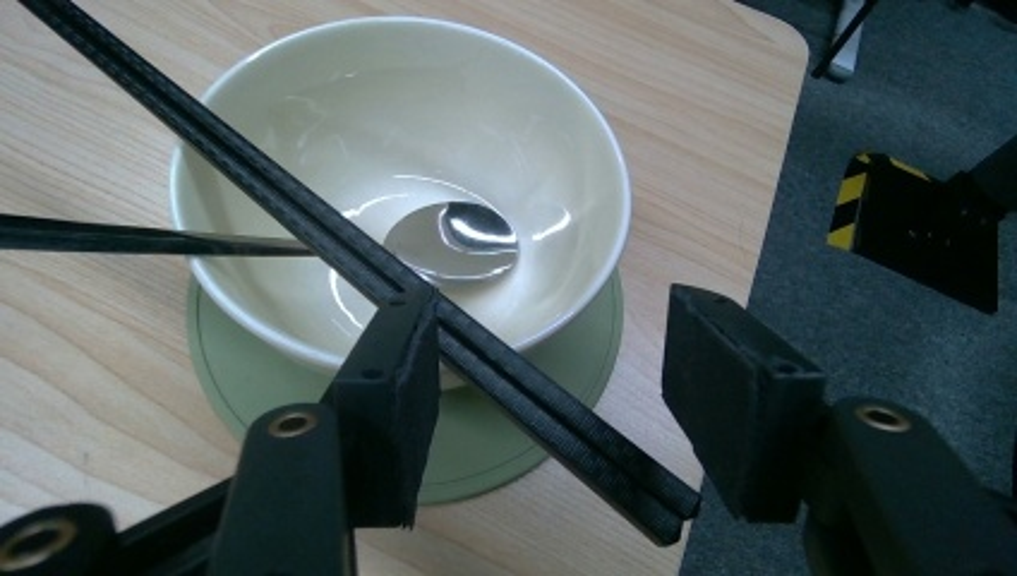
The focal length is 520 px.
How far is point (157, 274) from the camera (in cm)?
18.8
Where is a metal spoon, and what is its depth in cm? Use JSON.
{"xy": [454, 241], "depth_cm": 17.6}
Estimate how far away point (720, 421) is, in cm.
7.9
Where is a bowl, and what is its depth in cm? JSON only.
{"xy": [413, 114], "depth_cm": 18.7}
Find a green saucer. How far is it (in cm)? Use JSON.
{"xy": [485, 452], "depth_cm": 17.3}
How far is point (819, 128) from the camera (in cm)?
130.5
